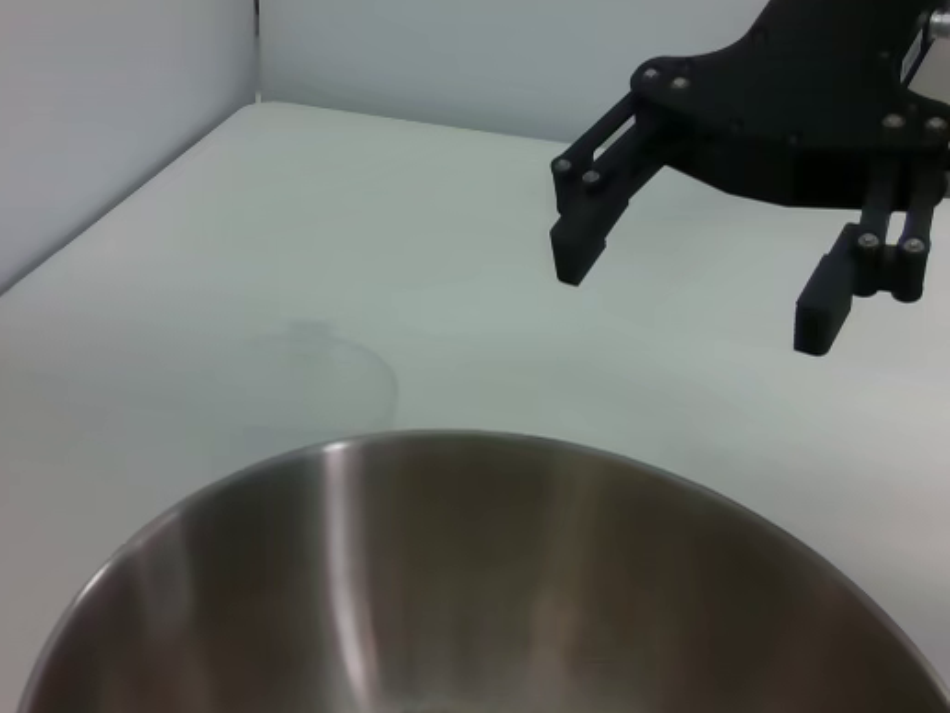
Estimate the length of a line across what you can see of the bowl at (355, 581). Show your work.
Real size ≈ 20.3 cm
Opposite edges: (72, 605), (873, 605)
Apparent size = 873 - 72 = 801 px
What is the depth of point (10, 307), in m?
0.584
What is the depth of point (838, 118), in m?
0.313
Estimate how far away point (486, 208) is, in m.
0.699
